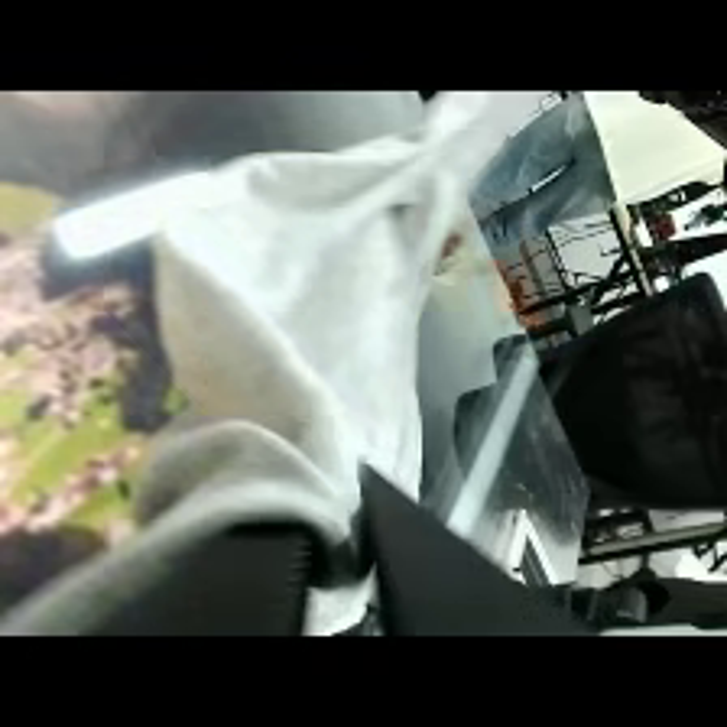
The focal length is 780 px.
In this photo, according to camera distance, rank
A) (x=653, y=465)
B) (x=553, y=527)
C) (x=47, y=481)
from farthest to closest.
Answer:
(x=653, y=465) → (x=553, y=527) → (x=47, y=481)

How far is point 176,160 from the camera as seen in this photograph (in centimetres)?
57.9

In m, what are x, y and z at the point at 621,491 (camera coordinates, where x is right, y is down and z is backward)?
(0.616, 0.253, -1.696)

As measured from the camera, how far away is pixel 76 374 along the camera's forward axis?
1.419 feet

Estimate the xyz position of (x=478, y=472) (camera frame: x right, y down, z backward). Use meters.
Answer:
(0.162, 0.112, -0.900)

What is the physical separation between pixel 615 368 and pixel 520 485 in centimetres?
81.2

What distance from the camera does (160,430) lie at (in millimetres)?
476

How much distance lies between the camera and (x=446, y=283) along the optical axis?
3.247 ft

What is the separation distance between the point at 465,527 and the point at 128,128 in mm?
520

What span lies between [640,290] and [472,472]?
171.3cm

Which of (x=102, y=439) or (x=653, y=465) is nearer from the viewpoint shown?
(x=102, y=439)

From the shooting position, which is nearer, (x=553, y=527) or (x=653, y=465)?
(x=553, y=527)

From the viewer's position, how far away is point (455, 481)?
842 millimetres

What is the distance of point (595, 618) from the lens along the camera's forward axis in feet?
2.464

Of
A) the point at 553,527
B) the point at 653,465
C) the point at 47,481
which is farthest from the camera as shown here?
the point at 653,465

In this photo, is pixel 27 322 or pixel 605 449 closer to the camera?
pixel 27 322

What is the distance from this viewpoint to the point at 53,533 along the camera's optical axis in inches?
15.48

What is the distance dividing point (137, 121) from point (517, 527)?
629 mm

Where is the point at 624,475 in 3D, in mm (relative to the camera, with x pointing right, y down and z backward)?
(620, 216, -1688)

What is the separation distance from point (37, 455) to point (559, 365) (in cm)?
157.8

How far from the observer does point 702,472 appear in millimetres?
1579

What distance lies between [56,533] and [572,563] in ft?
2.865

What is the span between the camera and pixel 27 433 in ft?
1.301
